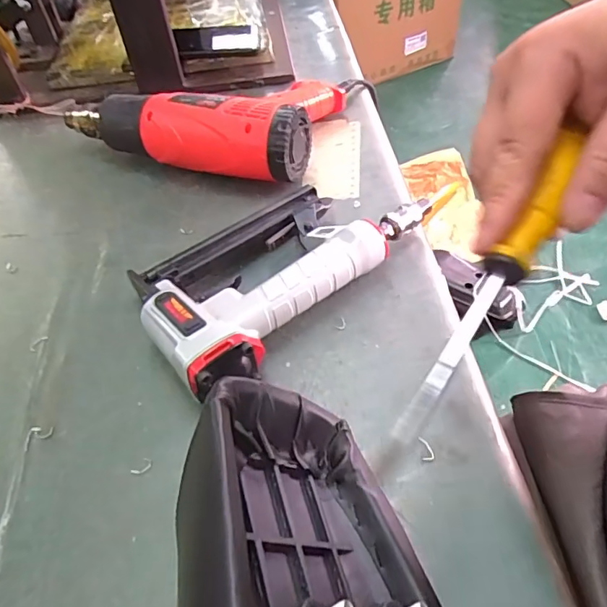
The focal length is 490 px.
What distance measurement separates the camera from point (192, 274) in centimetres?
38.9

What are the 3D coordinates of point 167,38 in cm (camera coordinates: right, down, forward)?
(-16.1, -31.4, 58.6)

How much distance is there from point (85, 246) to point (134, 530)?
0.883 ft

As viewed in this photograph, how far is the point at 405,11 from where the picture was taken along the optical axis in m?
2.065

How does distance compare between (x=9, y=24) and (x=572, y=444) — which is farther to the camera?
(x=9, y=24)

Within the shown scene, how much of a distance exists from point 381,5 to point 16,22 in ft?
5.480

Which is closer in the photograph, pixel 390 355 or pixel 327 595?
pixel 327 595

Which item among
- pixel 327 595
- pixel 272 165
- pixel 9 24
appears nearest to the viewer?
pixel 327 595

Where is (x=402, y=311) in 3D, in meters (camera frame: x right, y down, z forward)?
(0.075, 0.006, 0.375)

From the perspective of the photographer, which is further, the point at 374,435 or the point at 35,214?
the point at 35,214

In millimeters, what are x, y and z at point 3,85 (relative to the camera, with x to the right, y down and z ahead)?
(-373, -271, 616)

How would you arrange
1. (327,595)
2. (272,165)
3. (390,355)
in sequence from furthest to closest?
(272,165) > (390,355) > (327,595)

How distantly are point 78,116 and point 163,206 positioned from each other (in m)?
0.152

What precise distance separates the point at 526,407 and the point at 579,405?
0.039m

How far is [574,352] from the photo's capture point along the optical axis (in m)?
1.238

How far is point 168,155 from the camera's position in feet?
1.612

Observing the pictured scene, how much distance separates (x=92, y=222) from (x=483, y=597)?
0.432 m

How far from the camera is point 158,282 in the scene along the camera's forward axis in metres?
0.365

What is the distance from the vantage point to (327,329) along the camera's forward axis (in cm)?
36.9

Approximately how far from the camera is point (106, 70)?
632mm

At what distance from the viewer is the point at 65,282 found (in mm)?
423

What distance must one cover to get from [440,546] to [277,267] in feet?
0.802

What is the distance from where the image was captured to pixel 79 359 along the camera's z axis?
36.6 centimetres
